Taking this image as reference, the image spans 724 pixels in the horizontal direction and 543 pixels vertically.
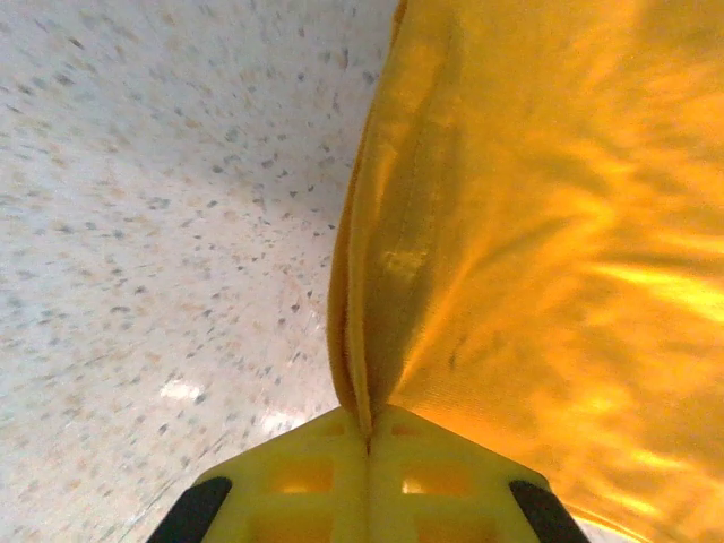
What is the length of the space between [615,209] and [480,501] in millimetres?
123

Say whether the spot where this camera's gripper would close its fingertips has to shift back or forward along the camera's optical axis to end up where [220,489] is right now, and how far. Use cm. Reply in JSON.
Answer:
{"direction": "back", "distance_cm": 3.3}

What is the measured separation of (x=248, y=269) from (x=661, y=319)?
0.146m

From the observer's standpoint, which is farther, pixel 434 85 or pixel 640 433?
pixel 640 433

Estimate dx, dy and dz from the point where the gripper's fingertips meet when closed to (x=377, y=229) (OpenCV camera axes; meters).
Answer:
(0.003, -0.047, 0.042)

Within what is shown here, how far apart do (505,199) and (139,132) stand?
0.118 meters

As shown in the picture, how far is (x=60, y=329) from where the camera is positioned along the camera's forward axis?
152mm

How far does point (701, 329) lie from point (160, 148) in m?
0.196

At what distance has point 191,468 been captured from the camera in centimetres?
16.4

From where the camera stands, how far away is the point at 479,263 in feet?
0.473

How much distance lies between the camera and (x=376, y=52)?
0.135 m

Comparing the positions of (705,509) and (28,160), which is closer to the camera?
(28,160)

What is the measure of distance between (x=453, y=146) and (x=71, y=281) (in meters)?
0.134

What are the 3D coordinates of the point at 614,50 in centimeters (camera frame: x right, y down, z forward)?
(7.8, -6.8, 13.4)

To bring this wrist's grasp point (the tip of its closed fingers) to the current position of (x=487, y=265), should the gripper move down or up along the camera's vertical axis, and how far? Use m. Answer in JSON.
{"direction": "up", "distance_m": 0.036}

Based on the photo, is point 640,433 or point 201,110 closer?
point 201,110

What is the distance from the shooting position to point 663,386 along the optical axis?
160mm

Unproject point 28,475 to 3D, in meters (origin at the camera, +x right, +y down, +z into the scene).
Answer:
(-0.125, 0.077, 0.163)

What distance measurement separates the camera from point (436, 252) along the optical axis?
0.140m

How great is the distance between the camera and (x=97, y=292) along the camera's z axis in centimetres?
14.9

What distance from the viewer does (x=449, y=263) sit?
0.465 ft

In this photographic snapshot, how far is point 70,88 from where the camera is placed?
0.444 feet

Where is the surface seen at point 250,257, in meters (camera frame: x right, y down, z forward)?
(-0.037, -0.005, 0.148)

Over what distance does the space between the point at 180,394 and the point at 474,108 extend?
0.457ft

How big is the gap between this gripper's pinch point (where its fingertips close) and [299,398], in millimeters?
71
